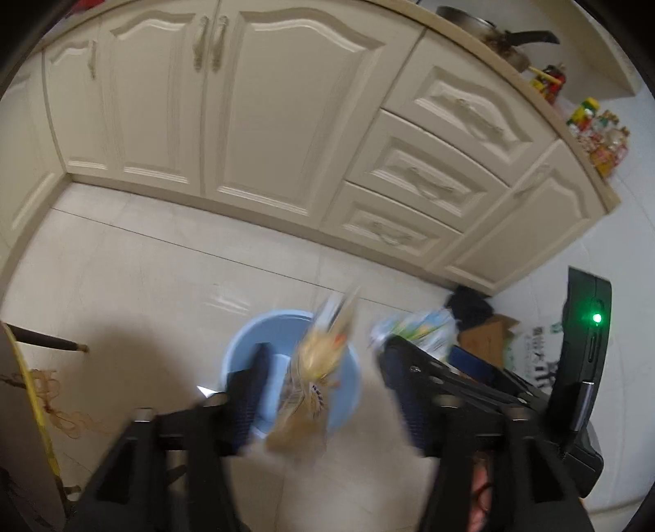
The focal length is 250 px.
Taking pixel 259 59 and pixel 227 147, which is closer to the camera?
pixel 259 59

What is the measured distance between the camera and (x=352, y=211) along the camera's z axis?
62.9 cm

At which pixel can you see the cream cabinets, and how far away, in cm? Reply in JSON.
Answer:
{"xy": [254, 115], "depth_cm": 43.5}

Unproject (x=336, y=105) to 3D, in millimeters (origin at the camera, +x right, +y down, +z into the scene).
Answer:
(18, -314, 400)

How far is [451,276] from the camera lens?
29.94 inches

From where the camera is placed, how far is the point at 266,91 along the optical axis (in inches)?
15.22

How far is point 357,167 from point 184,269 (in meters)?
0.484

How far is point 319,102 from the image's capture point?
0.398m

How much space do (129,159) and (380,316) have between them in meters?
0.873

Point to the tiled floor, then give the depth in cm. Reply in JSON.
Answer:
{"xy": [143, 278], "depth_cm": 55.1}

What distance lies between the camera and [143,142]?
0.492m

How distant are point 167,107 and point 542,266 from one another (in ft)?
3.723

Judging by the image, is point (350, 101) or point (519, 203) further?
point (519, 203)

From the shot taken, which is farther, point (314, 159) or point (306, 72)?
point (314, 159)

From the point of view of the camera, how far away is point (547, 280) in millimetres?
619

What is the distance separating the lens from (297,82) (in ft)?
1.203

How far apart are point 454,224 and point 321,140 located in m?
0.379

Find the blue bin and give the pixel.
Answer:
[242, 352]

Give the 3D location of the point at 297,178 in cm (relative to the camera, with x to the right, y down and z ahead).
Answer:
(-6.8, -23.1, 57.0)

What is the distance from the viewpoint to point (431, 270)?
77.3 centimetres
